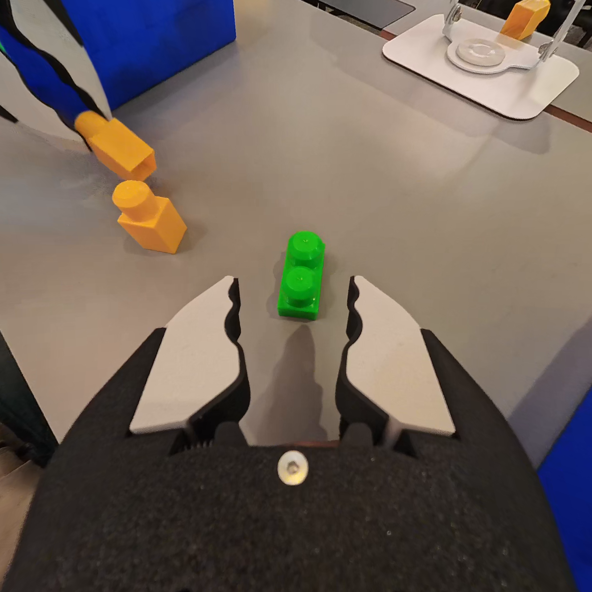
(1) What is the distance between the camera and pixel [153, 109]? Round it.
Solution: 12 in.
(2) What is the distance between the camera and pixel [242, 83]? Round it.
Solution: 13 in.
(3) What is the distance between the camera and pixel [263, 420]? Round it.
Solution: 7 in.
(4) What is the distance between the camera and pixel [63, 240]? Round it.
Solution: 9 in.
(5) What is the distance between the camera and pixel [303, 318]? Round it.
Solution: 8 in.
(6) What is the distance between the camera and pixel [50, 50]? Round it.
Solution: 7 in.
